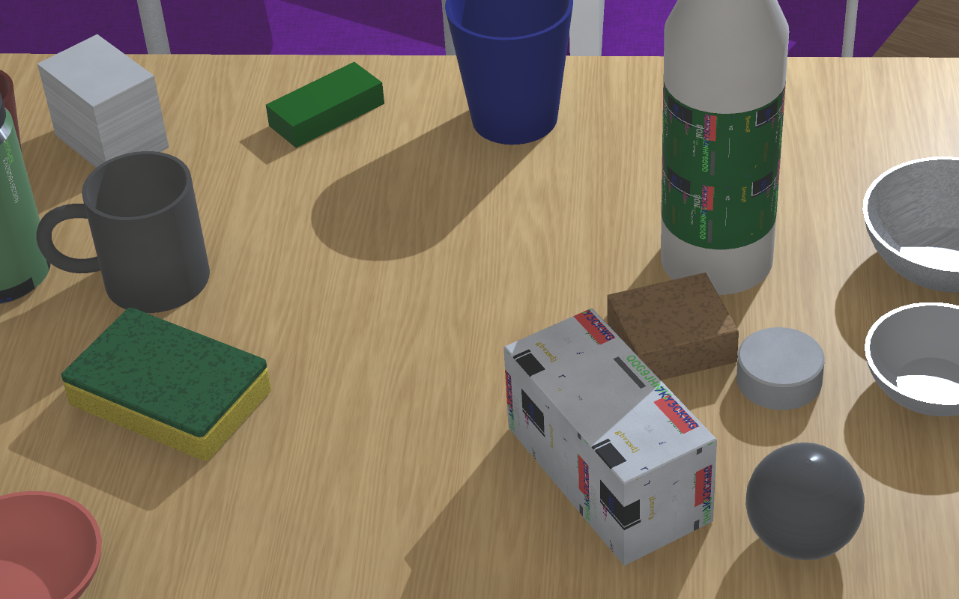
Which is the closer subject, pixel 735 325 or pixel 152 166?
pixel 735 325

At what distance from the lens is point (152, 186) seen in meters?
1.287

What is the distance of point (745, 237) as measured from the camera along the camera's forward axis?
122.5 centimetres

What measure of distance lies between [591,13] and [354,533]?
1.468 m

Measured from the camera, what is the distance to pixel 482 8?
1385mm

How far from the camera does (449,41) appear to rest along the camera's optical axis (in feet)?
8.077

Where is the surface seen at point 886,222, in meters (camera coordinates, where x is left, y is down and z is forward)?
(-0.275, -0.052, 1.275)

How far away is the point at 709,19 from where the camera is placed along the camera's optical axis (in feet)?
3.690

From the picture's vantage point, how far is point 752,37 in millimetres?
1127

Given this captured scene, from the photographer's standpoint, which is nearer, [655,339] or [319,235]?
[655,339]

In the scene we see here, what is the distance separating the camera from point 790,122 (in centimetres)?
139.0

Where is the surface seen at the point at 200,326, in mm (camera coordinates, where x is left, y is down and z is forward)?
(186, 18, 1260)

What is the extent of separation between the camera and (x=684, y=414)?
1.078 meters

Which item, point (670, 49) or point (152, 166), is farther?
point (152, 166)

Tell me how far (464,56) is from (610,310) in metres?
0.237

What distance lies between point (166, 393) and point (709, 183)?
14.35 inches

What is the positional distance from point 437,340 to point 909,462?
0.312 m
